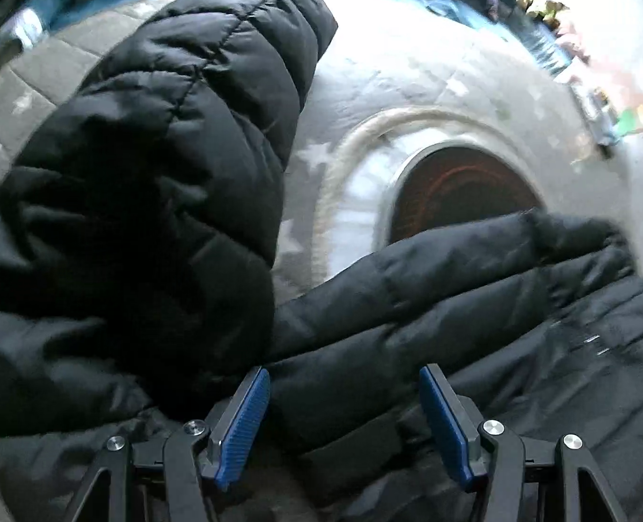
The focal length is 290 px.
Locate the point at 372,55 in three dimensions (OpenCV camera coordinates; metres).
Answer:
(0.045, -0.208, 0.235)

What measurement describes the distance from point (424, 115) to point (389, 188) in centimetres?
9.6

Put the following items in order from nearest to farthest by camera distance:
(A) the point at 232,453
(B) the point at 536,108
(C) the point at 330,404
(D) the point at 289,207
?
1. (A) the point at 232,453
2. (C) the point at 330,404
3. (D) the point at 289,207
4. (B) the point at 536,108

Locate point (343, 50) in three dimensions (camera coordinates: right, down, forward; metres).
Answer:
(0.017, -0.205, 0.228)

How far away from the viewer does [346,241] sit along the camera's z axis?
18.8cm

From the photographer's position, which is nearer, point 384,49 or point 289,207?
point 289,207

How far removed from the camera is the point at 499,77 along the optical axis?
284 mm

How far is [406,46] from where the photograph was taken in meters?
0.251

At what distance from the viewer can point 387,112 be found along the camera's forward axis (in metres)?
0.221

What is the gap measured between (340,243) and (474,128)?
0.199 metres

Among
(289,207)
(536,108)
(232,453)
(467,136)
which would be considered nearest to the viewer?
(232,453)

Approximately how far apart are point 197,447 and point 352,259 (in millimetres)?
147

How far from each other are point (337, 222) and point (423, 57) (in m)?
0.237

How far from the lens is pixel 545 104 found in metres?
0.309

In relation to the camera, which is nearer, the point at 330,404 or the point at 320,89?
the point at 330,404

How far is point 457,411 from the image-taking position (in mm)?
70

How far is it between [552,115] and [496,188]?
262mm

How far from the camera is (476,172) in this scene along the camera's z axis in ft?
0.773

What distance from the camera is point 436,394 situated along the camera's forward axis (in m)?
0.083

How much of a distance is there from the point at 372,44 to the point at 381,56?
2.1 cm

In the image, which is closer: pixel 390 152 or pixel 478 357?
pixel 478 357

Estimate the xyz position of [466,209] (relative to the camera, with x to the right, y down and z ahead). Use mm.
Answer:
(123, -47, 224)

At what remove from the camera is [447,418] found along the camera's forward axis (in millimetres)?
70
